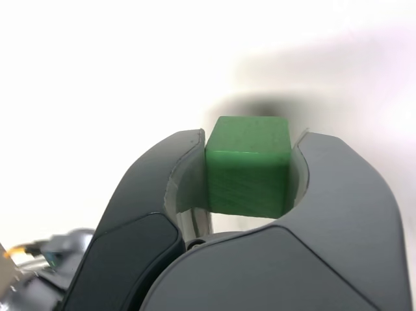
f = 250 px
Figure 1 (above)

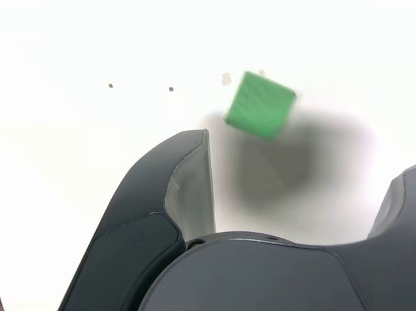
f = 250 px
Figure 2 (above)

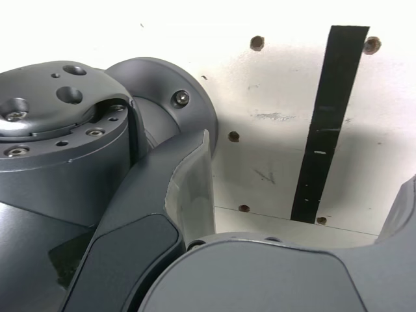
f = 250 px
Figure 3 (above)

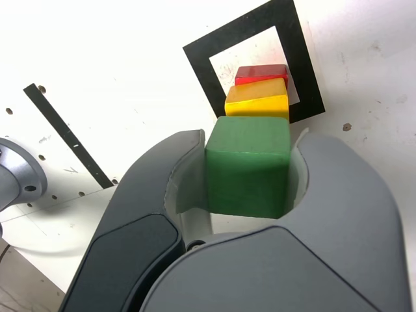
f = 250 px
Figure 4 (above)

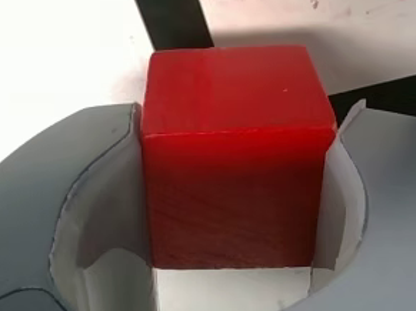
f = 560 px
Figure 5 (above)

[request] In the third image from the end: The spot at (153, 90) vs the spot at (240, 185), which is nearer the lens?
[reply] the spot at (153, 90)
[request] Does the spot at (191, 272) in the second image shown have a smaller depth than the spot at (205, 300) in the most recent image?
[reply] yep
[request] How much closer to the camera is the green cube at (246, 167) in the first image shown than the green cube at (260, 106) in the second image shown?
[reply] 7.2 cm
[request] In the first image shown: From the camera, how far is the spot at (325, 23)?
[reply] 21.3 cm
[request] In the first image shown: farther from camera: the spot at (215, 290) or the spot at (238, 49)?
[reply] the spot at (238, 49)
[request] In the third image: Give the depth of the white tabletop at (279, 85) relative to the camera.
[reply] 16.6 cm
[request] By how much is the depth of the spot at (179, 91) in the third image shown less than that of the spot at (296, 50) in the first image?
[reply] 5.5 cm
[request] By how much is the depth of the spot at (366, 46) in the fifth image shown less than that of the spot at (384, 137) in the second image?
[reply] 4.5 cm
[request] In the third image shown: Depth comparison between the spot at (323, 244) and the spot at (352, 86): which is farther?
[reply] the spot at (323, 244)
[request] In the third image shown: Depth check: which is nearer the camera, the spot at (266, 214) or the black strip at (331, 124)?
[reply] the black strip at (331, 124)
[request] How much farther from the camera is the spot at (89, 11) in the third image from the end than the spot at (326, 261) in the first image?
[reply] 11.6 cm
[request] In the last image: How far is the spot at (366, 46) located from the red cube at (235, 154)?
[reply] 7.6 cm
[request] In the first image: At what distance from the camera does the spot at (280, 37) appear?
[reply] 22.2 cm
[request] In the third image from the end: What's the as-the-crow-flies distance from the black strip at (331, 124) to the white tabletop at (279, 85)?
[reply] 4.4 cm
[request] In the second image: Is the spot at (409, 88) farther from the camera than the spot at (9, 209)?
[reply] nope
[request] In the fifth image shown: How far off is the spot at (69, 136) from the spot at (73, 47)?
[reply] 7.6 cm
